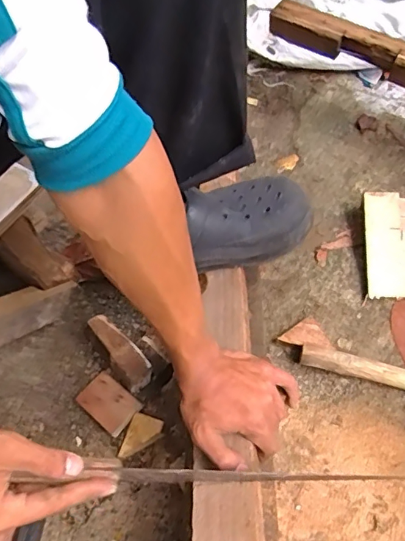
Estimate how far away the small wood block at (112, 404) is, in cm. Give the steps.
Edge pixels: (87, 383), (129, 422)
Real size ≈ 8.1 cm
Size in the image = sqrt((129 - 87)^2 + (422 - 383)^2) = 57 px
Focal length ≈ 470 px
Depth = focal length * real size / size in the image = 470 * 8.1 / 57 = 66.8 cm
